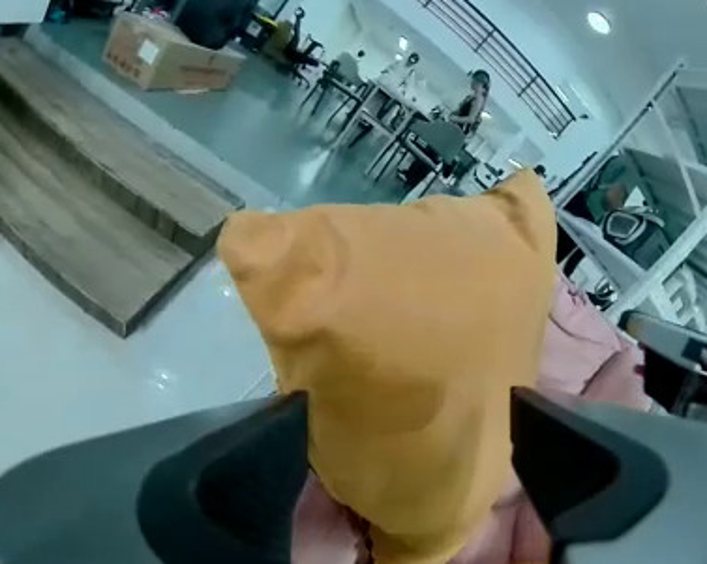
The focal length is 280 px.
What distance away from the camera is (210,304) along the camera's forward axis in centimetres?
95.7

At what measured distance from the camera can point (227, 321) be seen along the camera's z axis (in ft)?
3.123

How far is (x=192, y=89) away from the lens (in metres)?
1.333

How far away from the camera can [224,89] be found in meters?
1.613

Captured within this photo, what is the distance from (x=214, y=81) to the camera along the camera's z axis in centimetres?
145.9

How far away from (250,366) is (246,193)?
688 mm

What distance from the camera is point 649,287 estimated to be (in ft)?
1.691

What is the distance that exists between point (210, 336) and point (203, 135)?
2.945ft

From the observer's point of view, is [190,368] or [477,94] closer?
[190,368]

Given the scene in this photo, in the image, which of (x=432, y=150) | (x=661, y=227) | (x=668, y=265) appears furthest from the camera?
(x=432, y=150)

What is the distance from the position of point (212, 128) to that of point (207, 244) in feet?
2.285

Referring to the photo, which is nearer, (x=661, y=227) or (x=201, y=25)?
(x=661, y=227)

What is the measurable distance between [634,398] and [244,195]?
1.441m

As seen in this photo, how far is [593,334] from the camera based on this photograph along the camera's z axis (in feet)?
1.645

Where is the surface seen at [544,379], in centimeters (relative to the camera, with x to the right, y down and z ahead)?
(40.8, 22.6, 52.2)

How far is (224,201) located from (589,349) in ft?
4.174

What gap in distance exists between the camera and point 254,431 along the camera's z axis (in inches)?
2.64

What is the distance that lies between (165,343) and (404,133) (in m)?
2.182

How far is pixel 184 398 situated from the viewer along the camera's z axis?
2.341 ft

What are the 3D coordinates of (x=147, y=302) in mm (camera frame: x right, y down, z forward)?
(-581, 66, 740)

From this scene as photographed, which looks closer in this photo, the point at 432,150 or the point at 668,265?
the point at 668,265

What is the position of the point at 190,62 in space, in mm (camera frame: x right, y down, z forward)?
(-902, -1094, 1167)

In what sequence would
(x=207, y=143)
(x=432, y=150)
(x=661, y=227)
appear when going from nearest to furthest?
(x=661, y=227) → (x=207, y=143) → (x=432, y=150)
